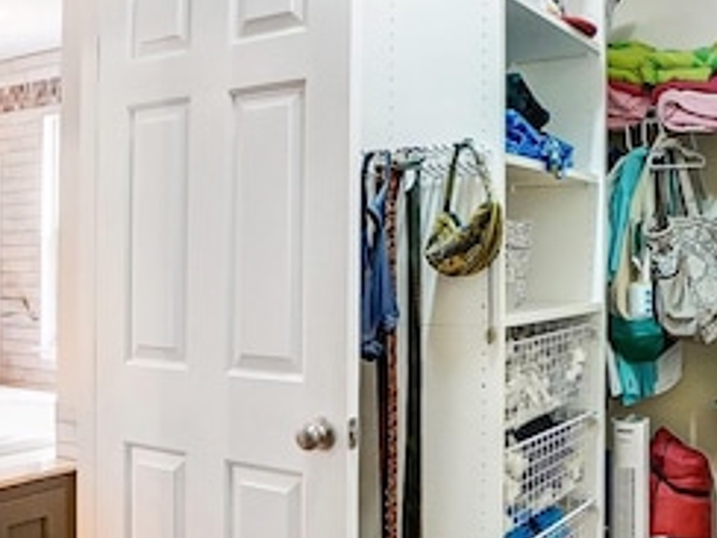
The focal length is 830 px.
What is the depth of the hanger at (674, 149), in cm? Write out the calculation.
Edge pixels: (650, 151), (704, 155)
Real size ≈ 18.7 cm
Size in the image = √((704 − 650)² + (155 − 151)²) = 54 px
Distance from the camera = focal length × real size / size in the image = 830 × 18.7 / 54 = 287.4 cm
